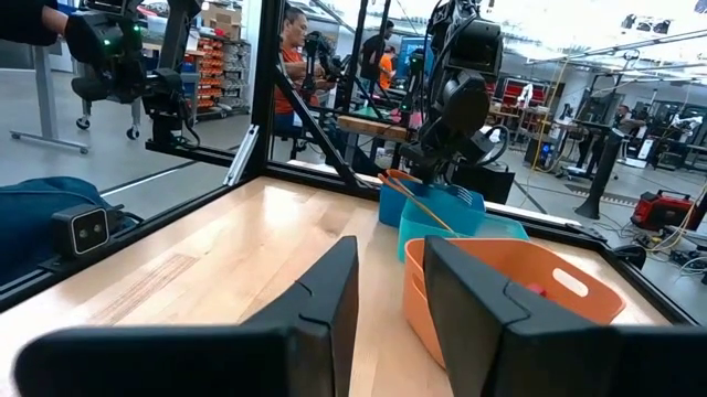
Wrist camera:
> From the spot at (537, 171), how far is the spot at (602, 174) in m?
0.78
> What is the distance between the camera and the spot at (537, 171) in m?
4.54
> Is the spot at (165, 308) nearer than 0.9 m to the camera or not?
yes
> distance camera the spot at (44, 323)
I need it in m.
0.30
